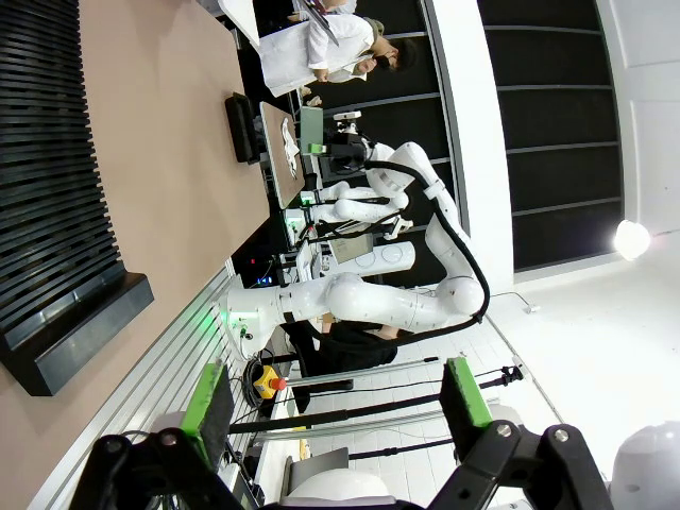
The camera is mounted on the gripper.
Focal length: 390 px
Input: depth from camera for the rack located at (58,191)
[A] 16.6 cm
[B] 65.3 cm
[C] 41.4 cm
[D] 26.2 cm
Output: D
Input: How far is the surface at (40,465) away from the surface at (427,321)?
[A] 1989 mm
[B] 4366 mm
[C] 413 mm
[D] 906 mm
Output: D
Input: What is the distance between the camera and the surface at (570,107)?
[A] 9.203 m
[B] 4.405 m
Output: B
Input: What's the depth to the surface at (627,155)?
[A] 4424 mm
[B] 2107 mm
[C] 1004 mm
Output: A
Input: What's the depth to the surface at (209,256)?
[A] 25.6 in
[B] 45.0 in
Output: A
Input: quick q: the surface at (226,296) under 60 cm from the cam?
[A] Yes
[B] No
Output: B
